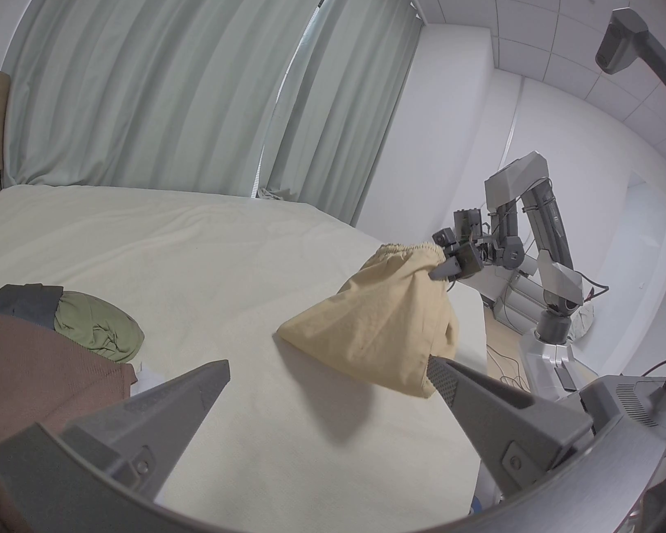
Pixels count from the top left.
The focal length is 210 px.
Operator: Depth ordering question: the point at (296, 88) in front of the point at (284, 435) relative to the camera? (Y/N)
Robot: N
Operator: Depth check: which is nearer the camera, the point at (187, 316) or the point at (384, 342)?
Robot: the point at (384, 342)
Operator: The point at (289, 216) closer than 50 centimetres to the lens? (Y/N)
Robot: N
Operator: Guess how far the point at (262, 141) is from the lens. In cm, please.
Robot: 117.0 centimetres
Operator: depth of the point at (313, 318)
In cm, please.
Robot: 31.7 centimetres
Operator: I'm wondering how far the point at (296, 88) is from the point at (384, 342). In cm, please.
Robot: 151.9 centimetres
